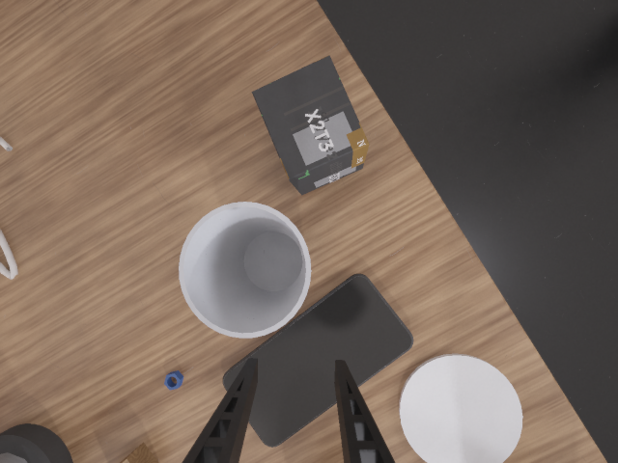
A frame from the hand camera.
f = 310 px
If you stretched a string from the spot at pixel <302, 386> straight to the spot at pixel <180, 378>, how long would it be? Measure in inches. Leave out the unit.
4
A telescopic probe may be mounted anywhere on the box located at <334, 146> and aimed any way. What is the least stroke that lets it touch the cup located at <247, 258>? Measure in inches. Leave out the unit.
1
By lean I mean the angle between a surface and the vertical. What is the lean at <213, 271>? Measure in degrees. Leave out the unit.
9
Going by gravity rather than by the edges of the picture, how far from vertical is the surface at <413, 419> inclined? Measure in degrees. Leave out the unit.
90
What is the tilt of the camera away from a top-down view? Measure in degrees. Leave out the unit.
6
